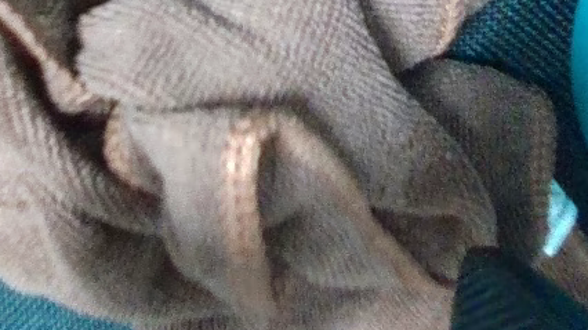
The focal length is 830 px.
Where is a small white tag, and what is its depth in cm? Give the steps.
Pixel: (561, 220)
Edge pixels: (556, 256), (565, 193)
Span in pixels = sqrt((565 - 556)^2 + (256 - 193)^2) = 64 px
Real span: about 1.4 cm
Depth = focal length * real span / span in pixels = 830 * 1.4 / 64 = 18.2 cm
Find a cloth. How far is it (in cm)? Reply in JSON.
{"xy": [217, 89], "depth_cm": 12.9}
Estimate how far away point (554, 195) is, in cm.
18.0
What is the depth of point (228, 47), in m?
0.13
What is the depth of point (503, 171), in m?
0.17
